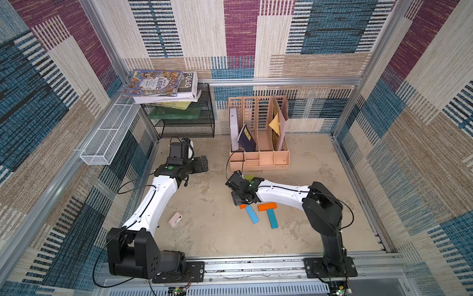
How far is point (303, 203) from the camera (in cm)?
50.3
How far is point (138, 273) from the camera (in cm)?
41.9
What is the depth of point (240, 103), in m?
1.08
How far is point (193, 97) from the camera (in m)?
0.82
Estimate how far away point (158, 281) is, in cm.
73.2
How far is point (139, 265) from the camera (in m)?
0.41
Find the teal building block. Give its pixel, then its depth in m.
(273, 222), 0.876 m
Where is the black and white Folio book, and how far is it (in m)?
(188, 91), 0.808 m
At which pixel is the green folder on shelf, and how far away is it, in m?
(164, 112), 0.992 m
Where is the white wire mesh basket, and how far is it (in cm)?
(103, 146), 72.1 cm
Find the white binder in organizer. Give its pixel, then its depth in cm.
(233, 111), 106.5 cm
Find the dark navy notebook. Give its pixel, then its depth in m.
(245, 138), 1.066 m
